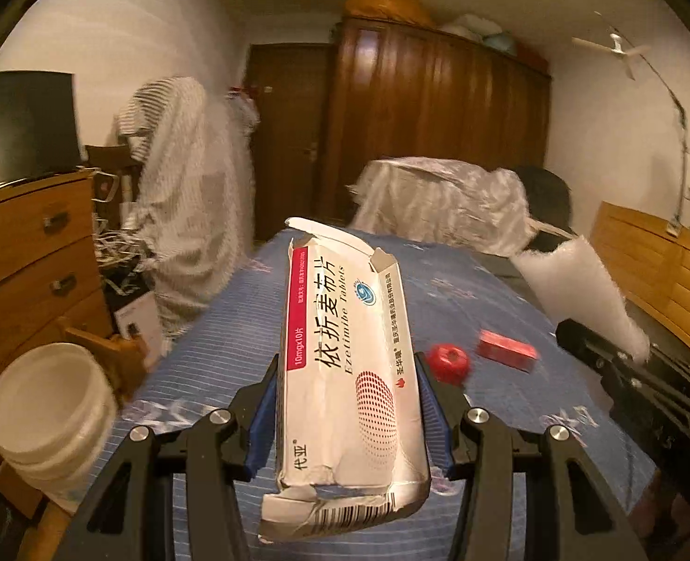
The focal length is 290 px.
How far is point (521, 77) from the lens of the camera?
1.647m

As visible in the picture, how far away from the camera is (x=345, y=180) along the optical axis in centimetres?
202.4

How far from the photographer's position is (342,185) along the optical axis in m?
2.038

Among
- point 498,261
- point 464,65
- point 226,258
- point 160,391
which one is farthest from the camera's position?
point 464,65

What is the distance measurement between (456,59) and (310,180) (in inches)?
66.49

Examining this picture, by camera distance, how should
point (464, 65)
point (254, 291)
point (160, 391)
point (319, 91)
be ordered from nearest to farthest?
point (160, 391), point (254, 291), point (464, 65), point (319, 91)

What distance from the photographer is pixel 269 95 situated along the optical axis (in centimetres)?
218.9

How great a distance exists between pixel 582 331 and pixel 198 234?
4.606ft

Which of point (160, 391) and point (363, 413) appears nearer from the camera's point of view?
point (363, 413)

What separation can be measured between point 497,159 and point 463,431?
244.1cm

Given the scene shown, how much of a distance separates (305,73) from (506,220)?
2.115m

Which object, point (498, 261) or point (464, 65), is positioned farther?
point (464, 65)

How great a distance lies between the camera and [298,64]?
81.64 inches

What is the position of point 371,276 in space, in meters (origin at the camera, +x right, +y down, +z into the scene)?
(0.012, -0.002, 0.134)

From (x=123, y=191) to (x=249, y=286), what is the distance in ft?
3.319

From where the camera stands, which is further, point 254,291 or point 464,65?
point 464,65

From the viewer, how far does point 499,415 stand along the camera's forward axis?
34.8 centimetres

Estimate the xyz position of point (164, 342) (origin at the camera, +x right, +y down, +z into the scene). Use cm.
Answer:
(-75.7, 24.7, 100.6)

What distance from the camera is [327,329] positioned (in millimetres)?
99

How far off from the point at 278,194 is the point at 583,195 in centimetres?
253.5

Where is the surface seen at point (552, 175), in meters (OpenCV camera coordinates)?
(1.588, -0.834, 1.673)

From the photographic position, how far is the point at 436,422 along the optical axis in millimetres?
74

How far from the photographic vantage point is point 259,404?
0.080 m
